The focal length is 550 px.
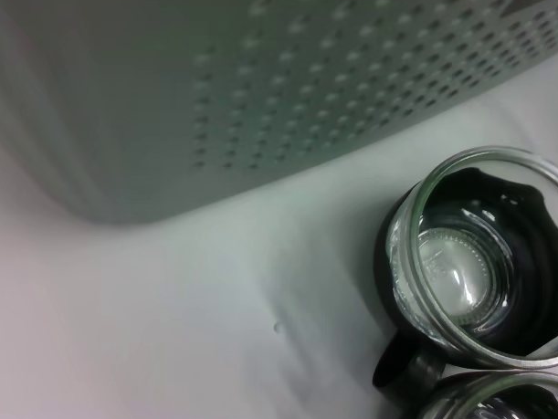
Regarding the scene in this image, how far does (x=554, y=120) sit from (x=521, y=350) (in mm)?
115

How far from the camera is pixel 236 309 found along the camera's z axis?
210 millimetres

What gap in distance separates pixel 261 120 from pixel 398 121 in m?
0.089

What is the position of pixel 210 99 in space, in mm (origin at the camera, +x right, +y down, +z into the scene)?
(-16, -25, 127)

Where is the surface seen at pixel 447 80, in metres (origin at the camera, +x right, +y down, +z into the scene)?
(0.059, -0.045, 0.196)

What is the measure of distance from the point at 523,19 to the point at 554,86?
11.0cm

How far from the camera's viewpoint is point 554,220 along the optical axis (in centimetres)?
21.3

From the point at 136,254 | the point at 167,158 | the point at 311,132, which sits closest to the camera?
the point at 167,158

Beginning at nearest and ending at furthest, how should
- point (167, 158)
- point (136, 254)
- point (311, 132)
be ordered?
point (167, 158) → point (311, 132) → point (136, 254)

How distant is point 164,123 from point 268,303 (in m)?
0.104

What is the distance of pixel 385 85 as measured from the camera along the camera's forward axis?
0.170 meters

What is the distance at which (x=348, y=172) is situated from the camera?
0.236m

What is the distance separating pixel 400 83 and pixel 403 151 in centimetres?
7.2

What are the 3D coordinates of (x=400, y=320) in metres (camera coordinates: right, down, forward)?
(0.043, 0.039, 0.197)

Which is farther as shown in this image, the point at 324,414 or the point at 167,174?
the point at 324,414

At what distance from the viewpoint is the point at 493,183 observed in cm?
21.4

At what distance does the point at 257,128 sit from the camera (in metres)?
0.156

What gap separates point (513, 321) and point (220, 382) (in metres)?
0.116

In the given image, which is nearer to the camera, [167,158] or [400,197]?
[167,158]

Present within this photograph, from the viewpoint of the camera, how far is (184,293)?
0.686 feet

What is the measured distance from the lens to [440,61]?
17.2 cm

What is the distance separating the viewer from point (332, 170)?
0.770 ft

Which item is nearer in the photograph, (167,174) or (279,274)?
(167,174)
